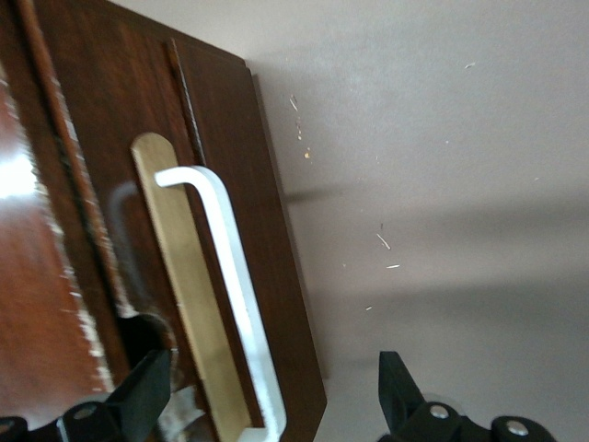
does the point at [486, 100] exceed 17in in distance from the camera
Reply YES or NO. NO.
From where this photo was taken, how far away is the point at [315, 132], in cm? 30.7cm.
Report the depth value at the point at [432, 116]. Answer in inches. 10.8in.
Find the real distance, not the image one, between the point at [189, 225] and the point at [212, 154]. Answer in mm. 58mm.
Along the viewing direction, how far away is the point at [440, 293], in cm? 30.3cm.
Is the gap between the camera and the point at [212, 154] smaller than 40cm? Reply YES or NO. YES.
